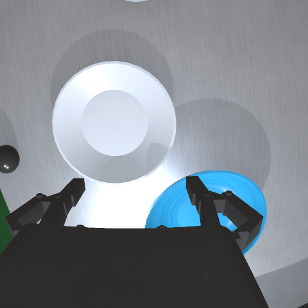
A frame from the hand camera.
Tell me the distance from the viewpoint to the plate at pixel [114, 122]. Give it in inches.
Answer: 10.4 in.
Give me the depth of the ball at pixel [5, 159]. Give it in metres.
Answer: 0.240 m.
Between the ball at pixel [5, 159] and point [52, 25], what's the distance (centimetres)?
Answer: 19.4 cm.
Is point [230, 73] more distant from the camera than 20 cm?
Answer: Yes.
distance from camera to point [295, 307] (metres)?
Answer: 0.445 m.
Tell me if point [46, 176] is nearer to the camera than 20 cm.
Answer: No.
